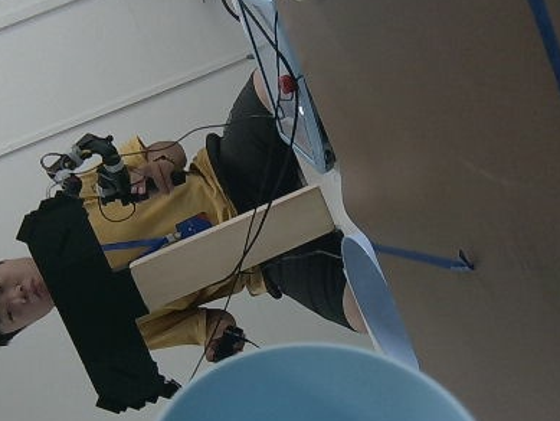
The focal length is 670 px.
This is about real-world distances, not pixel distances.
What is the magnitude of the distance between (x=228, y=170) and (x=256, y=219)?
0.37m

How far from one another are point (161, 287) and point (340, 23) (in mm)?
833

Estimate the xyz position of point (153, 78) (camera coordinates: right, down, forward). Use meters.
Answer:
(-0.473, -0.491, 2.525)

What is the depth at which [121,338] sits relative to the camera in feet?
4.08

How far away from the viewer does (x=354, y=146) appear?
613mm

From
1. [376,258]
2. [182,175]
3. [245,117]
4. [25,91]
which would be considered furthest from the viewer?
[25,91]

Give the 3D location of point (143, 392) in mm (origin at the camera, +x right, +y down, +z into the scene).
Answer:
(-261, 348, 1257)

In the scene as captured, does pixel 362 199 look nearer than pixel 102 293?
Yes

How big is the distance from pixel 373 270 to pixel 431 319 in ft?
0.89

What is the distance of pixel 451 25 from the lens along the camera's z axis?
36.8cm

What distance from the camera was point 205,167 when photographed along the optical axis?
1726 mm

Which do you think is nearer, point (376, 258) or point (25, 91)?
point (376, 258)

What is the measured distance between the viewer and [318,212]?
1.30 meters

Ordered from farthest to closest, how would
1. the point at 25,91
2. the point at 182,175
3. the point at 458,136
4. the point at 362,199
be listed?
the point at 25,91 → the point at 182,175 → the point at 362,199 → the point at 458,136

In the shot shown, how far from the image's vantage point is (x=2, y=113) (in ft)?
8.01

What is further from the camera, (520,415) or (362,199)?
(362,199)

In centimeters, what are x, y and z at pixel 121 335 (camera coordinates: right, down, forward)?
(-29.8, 23.4, 124.5)

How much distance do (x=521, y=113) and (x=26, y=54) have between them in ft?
7.92

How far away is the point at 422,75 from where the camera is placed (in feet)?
1.40

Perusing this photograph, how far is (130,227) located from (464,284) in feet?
4.48

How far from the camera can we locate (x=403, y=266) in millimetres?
628

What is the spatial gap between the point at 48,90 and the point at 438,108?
228.2 cm

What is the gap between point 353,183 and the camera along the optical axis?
66.5 centimetres
